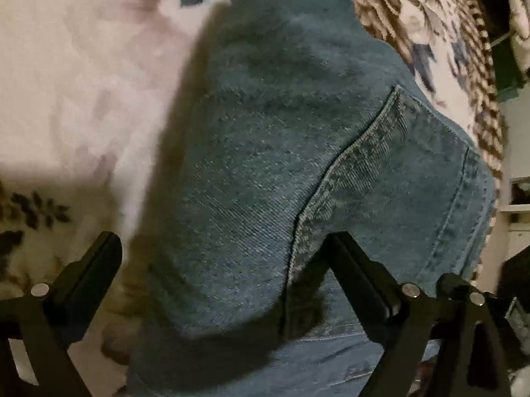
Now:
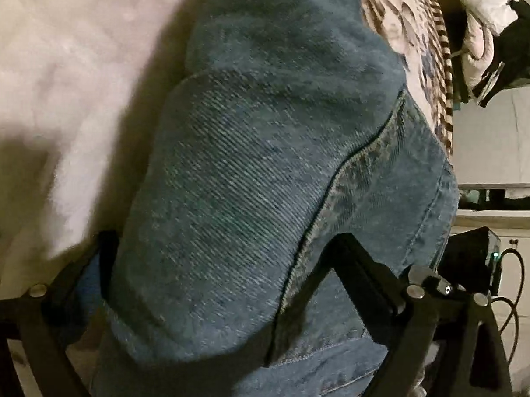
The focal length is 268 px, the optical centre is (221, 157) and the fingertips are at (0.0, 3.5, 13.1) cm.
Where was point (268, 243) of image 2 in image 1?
[264, 220]
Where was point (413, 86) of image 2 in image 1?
[442, 76]
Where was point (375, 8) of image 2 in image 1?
[389, 5]
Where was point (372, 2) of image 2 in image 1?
out of view
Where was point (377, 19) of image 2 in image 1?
[392, 15]
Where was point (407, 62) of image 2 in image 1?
[433, 53]
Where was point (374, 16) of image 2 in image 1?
[388, 12]
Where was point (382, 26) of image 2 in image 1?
[399, 21]
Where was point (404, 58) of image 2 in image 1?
[429, 49]
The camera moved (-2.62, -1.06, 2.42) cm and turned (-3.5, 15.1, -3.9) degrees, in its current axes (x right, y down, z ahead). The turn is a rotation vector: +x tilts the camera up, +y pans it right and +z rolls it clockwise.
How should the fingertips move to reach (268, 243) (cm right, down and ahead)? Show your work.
In image 1: (264, 220)
Lens distortion: small
Corrected for the turn = (264, 220) rotated by (3.5, -15.1, 3.9) degrees = (189, 203)
Disparity in x = 189 − 268 = -79 px
Pixels from centre = 189 − 221 = -32 px
Depth = (focal length × move right − pixels from centre × move ahead) / disparity = (268 × (-2.62) − (-32) × 2.42) / (-79) = (-702.16 − (-77.44)) / (-79) = -624.72 / (-79) = 7.9 cm
Right of the camera ≈ 1.4 cm
Down from the camera ≈ 2.7 cm
From the fingertips = (right, down, depth) − fingertips = (1.4, 2.7, 7.9) − (0.0, 3.5, 13.1) = (1.4, -0.8, -5.2) cm
Between the fingers? no
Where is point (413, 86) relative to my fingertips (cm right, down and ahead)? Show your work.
In image 1: (442, 76)
Lens distortion: too large to triangulate
Depth by eye ≈ 23.6 cm
Right of the camera ≈ 21.5 cm
Down from the camera ≈ -8.0 cm
From the fingertips = (right, down, depth) − fingertips = (21.5, -8.0, 23.6) − (0.0, 3.5, 13.1) = (21.5, -11.5, 10.5) cm
Between the fingers? no
